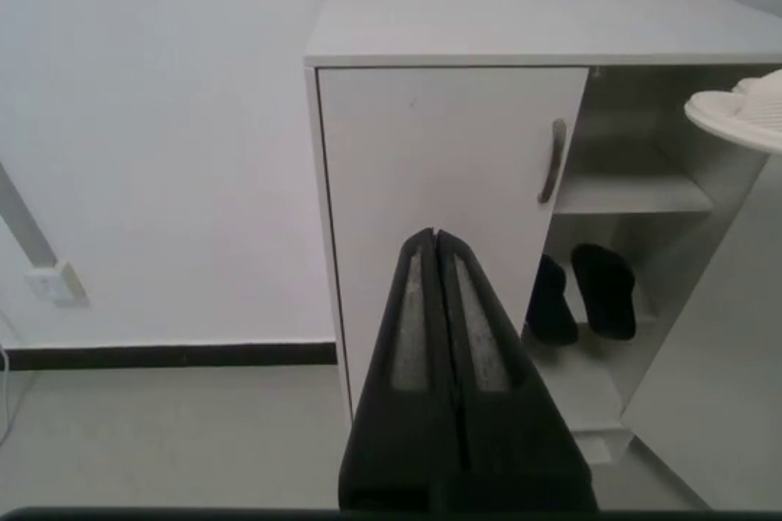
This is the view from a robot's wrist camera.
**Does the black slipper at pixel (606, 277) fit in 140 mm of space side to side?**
Yes

